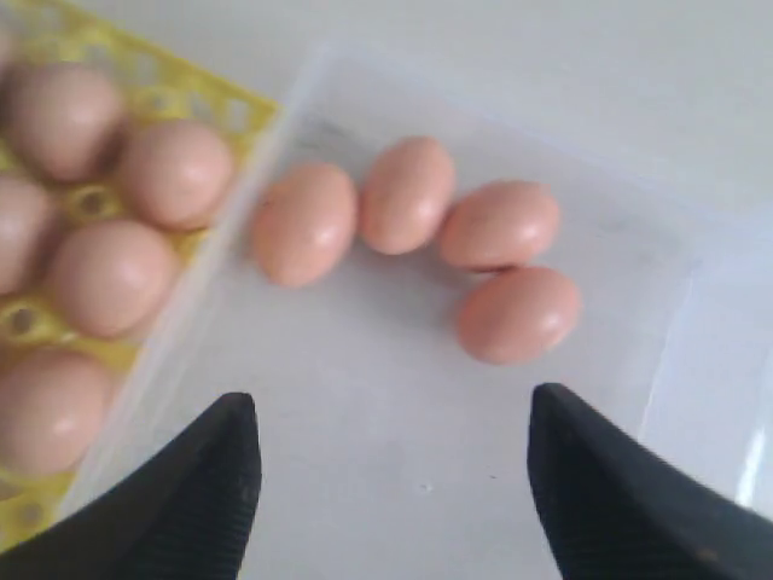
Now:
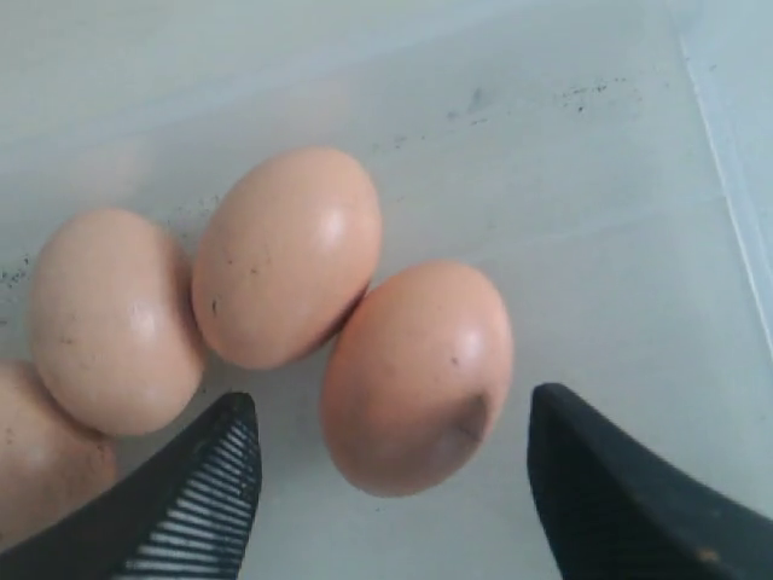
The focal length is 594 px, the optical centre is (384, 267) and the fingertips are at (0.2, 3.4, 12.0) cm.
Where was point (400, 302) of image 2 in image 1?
[540, 279]
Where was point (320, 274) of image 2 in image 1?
[508, 245]
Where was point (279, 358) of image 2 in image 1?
[462, 265]
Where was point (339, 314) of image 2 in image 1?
[500, 266]
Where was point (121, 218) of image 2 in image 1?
[442, 154]
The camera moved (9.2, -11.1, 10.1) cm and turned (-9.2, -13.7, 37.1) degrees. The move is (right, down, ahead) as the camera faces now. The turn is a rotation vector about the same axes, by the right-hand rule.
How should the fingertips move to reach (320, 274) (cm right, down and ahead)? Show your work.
Same point in image 1: (508, 245)
Lens distortion: small
With the camera's turn undone = (508, 245) rotated by (9.2, 13.7, -37.1) degrees = (587, 22)
Shift in x = 587 - 320 = 267 px
Pixels from centre = 587 - 384 = 203 px
Depth = (focal length × move right - pixels from centre × move ahead) / shift = (594 × 9.2 - 203 × 10.1) / 267 = (5464.8 - 2050.3) / 267 = 3414.5 / 267 = 12.8 cm
Right of the camera = (x - centre x) × depth / focal length = (320 - 384) × 12.8 / 594 = -1.4 cm
Down from the camera = (y - centre y) × depth / focal length = (274 - 267) × 12.8 / 594 = 0.2 cm
From the fingertips = (right, down, depth) - fingertips = (-1.4, 0.2, 12.8) - (0.2, 3.4, 12.0) = (-1.6, -3.2, 0.8) cm
Would closing now pinch that exact spot? no
